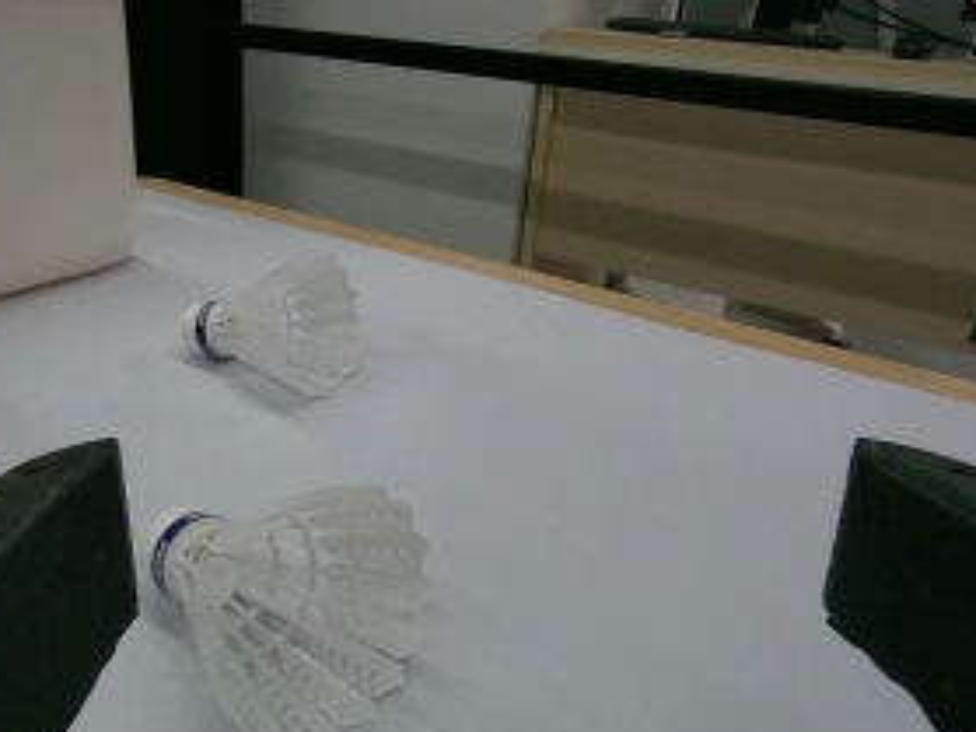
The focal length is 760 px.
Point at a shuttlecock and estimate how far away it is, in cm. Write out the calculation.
Pixel: (313, 646)
Edge pixels: (198, 639), (420, 608)
Span in pixels = √((420 − 198)² + (639 − 608)²) = 224 px
Real span ≈ 6.2 cm
Depth = focal length × real span ÷ span in pixels = 760 × 6.2 ÷ 224 = 21.0 cm
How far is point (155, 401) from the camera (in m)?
0.32
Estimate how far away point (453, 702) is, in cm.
19.1
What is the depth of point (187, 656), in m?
0.20
